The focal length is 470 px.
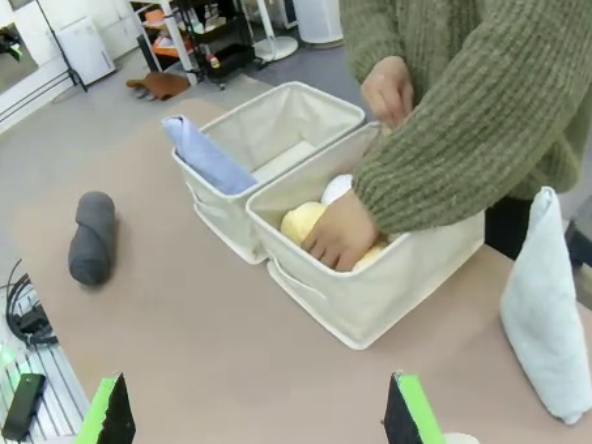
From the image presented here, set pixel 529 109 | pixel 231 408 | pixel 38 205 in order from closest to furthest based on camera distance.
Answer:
pixel 529 109 < pixel 231 408 < pixel 38 205

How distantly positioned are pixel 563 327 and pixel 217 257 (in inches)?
21.19

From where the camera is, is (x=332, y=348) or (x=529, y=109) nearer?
(x=529, y=109)

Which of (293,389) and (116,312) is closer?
(293,389)

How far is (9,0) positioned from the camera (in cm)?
335.1

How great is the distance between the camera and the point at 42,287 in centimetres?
82.4

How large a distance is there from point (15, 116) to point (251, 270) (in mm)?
4152

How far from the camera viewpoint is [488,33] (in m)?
0.433

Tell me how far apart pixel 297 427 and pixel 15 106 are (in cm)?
439.8

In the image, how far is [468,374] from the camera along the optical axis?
54.9cm

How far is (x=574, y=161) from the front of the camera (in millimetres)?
651

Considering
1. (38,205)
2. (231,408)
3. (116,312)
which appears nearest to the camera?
(231,408)

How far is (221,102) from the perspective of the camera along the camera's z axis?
10.022ft

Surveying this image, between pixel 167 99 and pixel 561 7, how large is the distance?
10.530ft

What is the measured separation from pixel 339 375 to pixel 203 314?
9.29 inches

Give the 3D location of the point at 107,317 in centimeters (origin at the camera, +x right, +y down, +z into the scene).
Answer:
(-31.3, 15.9, 73.8)

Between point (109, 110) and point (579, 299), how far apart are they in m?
3.355

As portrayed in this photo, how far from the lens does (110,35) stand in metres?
4.151

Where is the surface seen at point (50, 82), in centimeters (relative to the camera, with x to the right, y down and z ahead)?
(-229.3, -136.9, 396.6)

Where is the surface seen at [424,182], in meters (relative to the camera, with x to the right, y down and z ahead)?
(0.135, -0.043, 0.488)

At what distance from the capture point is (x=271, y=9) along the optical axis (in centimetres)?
350.4

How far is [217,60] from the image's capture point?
3206mm

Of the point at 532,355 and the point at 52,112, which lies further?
the point at 52,112
